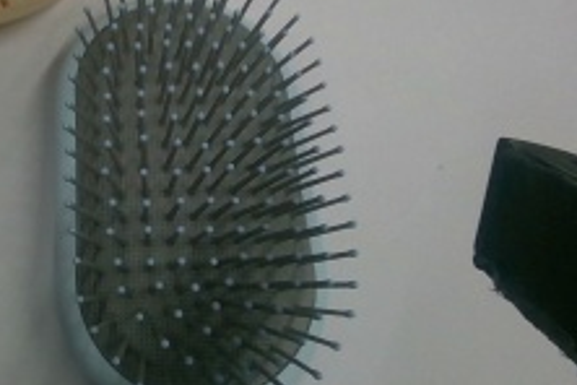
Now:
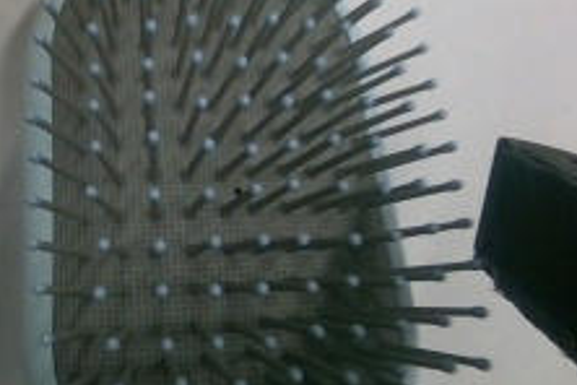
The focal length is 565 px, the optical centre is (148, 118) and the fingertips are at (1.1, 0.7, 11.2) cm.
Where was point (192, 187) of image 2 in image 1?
[171, 200]
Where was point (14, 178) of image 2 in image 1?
[47, 174]
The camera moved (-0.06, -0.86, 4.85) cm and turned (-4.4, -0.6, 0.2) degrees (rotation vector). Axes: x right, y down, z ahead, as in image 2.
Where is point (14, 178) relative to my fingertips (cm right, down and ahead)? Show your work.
In image 1: (47, 174)
Lens distortion: small
Corrected for the turn = (47, 174) rotated by (4.4, 0.6, -0.2) degrees = (54, 131)
Shift in y = 131 − 178 = -47 px
Pixels from centre = 131 − 118 = 13 px
Depth = (focal length × move down − pixels from centre × move ahead) ÷ shift = (565 × (-0.86) − 13 × 4.85) ÷ (-47) = (-485.9 − 63.05) ÷ (-47) = -548.95 ÷ (-47) = 11.7 cm
Right of the camera = (x − centre x) × depth ÷ focal length = (14 − 148) × 11.7 ÷ 565 = -2.8 cm
Down from the camera = (y − centre y) × depth ÷ focal length = (178 − 118) × 11.7 ÷ 565 = 1.2 cm
Offset = (right, down, depth) − fingertips = (-2.8, 1.2, 11.7) − (1.1, 0.7, 11.2) = (-3.9, 0.5, 0.5) cm
Between the fingers? maybe
